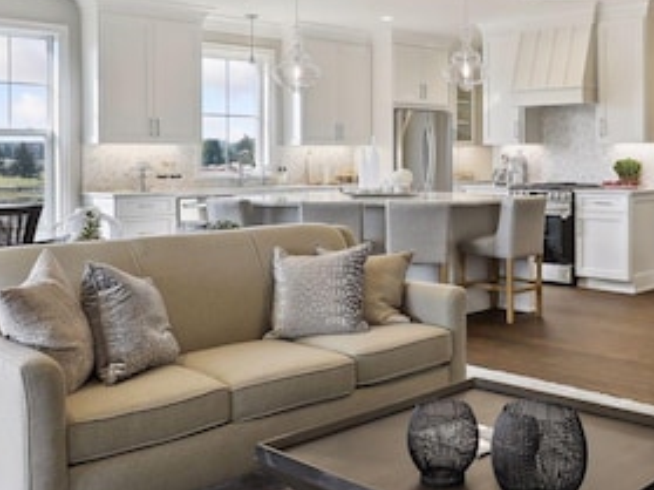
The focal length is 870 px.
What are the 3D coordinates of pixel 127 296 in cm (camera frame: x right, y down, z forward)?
(-70, 17, 319)

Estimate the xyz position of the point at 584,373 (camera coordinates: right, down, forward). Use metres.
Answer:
(1.45, 0.72, 4.83)

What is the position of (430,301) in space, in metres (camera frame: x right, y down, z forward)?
(0.47, 0.25, 3.92)

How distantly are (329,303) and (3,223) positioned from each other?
7.94ft

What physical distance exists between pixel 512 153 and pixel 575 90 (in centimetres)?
132

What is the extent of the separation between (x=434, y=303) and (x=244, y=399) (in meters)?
1.14

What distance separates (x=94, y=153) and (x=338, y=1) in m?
2.54

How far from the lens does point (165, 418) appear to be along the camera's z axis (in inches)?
114

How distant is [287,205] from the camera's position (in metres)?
6.26

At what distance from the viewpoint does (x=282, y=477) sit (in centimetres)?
248

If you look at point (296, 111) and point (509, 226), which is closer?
point (509, 226)

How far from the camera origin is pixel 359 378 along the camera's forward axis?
137 inches

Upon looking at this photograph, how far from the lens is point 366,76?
31.7ft

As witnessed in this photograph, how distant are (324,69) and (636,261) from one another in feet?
12.6

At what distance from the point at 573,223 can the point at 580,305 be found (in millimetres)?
1270

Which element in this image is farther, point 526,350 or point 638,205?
point 638,205

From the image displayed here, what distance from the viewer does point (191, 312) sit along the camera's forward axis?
359 cm

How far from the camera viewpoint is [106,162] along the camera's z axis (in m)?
7.92

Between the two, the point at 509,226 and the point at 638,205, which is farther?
the point at 638,205

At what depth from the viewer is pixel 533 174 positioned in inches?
357

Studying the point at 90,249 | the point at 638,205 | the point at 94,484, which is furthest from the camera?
the point at 638,205

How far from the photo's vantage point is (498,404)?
2982 mm

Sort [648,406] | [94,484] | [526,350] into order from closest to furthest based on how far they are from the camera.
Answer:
[94,484] → [648,406] → [526,350]
